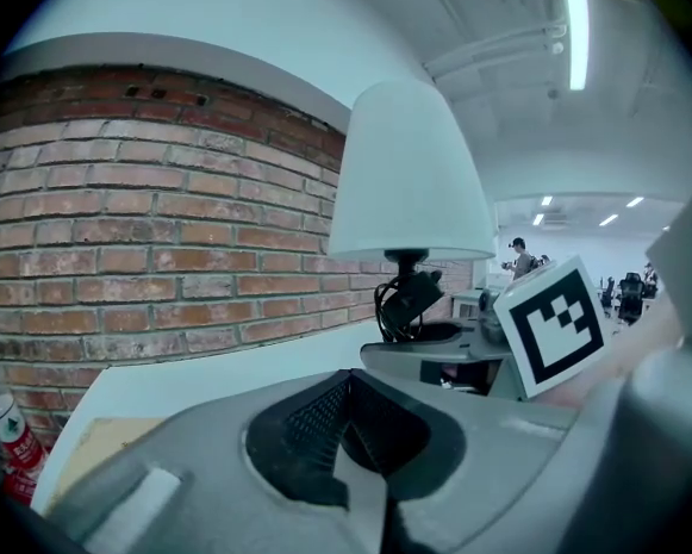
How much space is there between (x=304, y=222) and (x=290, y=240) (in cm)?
7.2

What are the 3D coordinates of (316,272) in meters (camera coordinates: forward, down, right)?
(0.535, -0.015, -0.089)

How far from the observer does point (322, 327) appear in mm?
552

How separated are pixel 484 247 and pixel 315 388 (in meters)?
0.15

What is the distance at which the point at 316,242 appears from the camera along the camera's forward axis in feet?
1.75

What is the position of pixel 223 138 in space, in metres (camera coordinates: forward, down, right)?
(0.333, -0.340, -0.303)

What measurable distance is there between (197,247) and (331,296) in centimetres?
39.3

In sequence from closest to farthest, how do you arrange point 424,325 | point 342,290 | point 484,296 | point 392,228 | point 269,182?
1. point 392,228
2. point 484,296
3. point 424,325
4. point 269,182
5. point 342,290

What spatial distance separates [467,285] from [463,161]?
8.019 feet

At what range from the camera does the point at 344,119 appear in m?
0.47

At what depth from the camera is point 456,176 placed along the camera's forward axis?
0.12 m

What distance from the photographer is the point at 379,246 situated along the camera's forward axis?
0.12m

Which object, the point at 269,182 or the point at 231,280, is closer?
the point at 231,280

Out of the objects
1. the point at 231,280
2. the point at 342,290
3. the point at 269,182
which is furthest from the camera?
the point at 342,290

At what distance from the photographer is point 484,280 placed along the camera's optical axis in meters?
2.14

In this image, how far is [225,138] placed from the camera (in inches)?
13.24

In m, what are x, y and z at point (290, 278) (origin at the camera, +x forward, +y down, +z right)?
(0.479, 0.003, -0.152)

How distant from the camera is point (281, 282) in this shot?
1.514 feet

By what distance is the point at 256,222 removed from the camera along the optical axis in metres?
0.41

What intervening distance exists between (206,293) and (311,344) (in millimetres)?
286

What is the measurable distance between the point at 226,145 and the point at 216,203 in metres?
0.15

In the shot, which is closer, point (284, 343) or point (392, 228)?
point (392, 228)

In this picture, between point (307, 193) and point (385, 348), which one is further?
point (307, 193)
